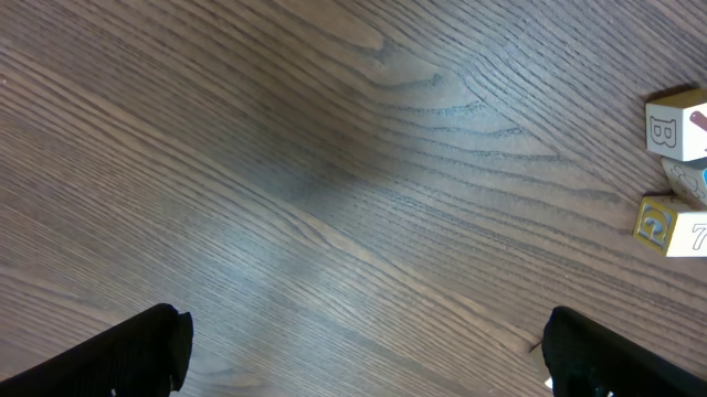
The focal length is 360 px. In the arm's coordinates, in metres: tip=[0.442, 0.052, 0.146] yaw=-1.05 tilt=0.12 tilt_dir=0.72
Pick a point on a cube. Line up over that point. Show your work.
Cube: at (676, 114)
Spot straight below the gripper: (359, 173)
Offset right in the picture ~ 0.172 m
Offset up in the picture ~ 0.044 m
Picture right, in the arm's axes = (cos(yaw), sin(yaw)) = (cos(-1.05), sin(-1.05)) = (0.498, -0.867)
Picture up, in the arm's axes = (-sin(yaw), cos(yaw)) = (0.867, 0.498)
Move = offset right * picture right + offset up * picture up = 0.172 * (0.498, -0.867) + 0.044 * (0.867, 0.498) = (0.124, -0.127) m
Goal = tip + move = (0.442, 0.052) + (0.124, -0.127) = (0.566, -0.075) m
Length of the move = sqrt(0.124**2 + (-0.127)**2) = 0.177 m
Already lined up (within 0.02 m)? 0.177 >= 0.02, so no
